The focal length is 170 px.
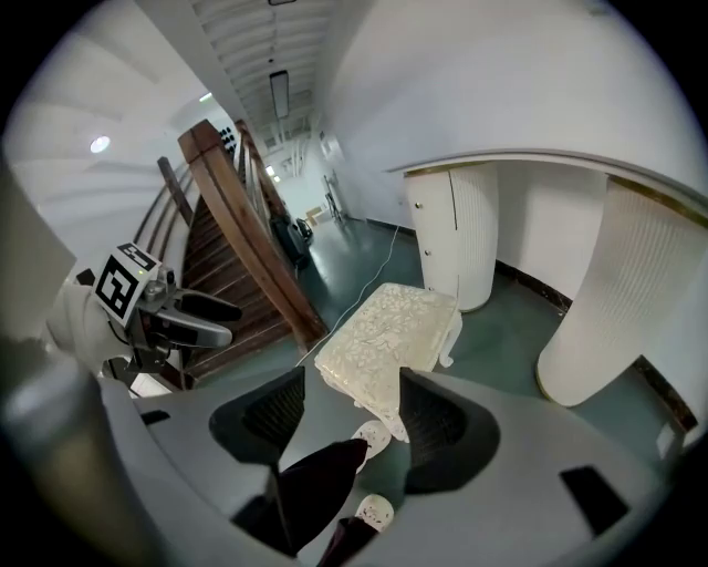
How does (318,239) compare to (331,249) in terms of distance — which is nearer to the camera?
(331,249)

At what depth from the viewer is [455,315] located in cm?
39.2

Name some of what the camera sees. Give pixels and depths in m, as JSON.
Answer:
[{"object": "white dressing table", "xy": [474, 227], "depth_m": 0.537}, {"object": "cream cushioned stool", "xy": [389, 333], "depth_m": 0.384}]

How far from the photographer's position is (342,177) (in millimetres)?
2763

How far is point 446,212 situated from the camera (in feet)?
1.77

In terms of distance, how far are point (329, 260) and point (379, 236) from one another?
28.00 inches

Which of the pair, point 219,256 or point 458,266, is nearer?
point 458,266

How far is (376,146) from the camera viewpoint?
4.670 feet

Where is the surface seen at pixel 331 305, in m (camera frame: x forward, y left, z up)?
(1.254, 0.180, -0.148)

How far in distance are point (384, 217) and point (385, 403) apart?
2203 mm

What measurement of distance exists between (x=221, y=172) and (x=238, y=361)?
120.3cm

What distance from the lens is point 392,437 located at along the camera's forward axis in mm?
453

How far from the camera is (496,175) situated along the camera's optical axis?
1.458 feet

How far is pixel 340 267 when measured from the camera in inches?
67.91

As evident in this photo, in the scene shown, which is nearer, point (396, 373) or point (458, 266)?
point (396, 373)

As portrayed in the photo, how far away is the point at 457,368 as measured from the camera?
0.60 metres

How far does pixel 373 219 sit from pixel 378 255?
3.684ft

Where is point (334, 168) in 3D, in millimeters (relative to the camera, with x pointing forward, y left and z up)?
(2869, 398, 2291)
